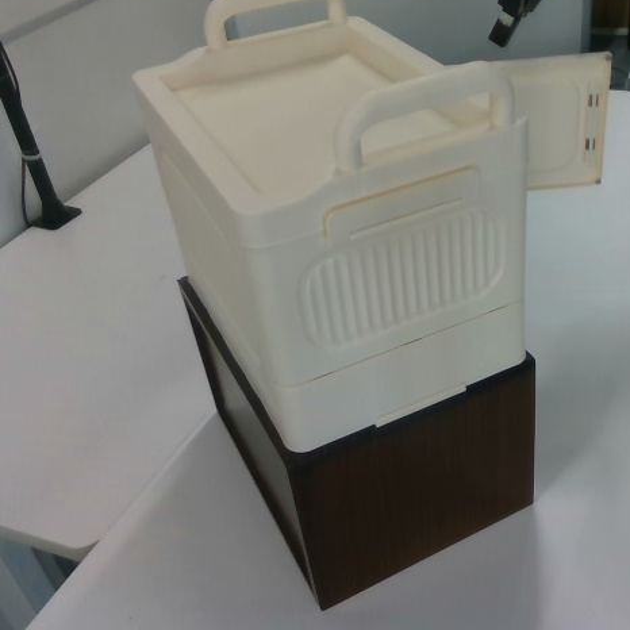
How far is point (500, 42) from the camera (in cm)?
97.8
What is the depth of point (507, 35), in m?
0.97
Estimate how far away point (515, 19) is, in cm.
96.1
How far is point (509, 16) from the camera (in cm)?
95.6
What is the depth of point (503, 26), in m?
0.96
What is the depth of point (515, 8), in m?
0.93
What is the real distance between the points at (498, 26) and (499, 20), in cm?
0.6
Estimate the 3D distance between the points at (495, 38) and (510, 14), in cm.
3.4
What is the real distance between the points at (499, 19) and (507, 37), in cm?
2.3
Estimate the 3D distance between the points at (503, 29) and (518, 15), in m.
0.02
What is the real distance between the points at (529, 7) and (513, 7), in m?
0.04
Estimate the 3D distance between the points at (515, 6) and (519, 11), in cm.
1.3
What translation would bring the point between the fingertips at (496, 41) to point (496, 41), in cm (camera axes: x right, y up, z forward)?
-0.1, -0.2, -0.7
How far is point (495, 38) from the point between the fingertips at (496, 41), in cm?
1.2
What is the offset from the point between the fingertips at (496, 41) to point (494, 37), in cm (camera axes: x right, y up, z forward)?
-0.4, 0.1, -1.2
